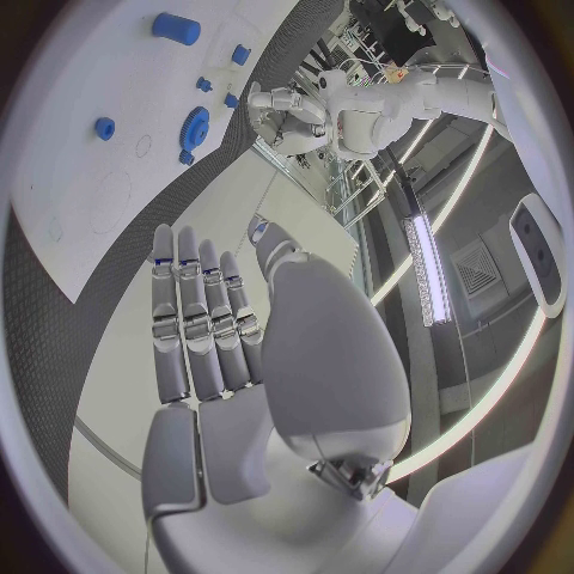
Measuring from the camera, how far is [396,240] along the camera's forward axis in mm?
2388

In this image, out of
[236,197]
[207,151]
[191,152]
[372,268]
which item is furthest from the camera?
[372,268]

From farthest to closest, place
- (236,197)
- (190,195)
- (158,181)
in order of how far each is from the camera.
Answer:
(236,197)
(190,195)
(158,181)

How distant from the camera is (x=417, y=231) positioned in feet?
1.73

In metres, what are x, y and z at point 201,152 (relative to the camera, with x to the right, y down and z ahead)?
(-0.173, -0.231, 0.274)

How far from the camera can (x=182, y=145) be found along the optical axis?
184mm

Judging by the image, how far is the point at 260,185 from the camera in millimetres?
1132

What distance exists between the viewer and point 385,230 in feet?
8.84

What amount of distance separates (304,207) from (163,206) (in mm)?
1123

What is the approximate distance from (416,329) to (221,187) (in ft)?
8.23

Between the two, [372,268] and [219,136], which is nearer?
[219,136]

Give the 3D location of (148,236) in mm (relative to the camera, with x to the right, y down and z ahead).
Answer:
(-264, -81, 249)

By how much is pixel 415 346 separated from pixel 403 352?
0.18 metres

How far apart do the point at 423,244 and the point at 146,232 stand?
882 mm

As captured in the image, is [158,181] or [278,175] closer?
[158,181]

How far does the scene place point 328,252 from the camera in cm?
137.1

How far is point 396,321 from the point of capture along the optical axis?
2012 millimetres

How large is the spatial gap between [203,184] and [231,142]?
13.4cm

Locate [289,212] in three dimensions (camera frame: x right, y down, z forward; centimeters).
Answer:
(5.8, -46.8, 120.8)

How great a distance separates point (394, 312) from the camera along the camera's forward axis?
2.09 m

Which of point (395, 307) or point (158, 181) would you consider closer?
point (158, 181)

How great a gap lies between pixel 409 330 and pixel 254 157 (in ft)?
8.10

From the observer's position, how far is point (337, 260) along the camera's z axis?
55.56 inches
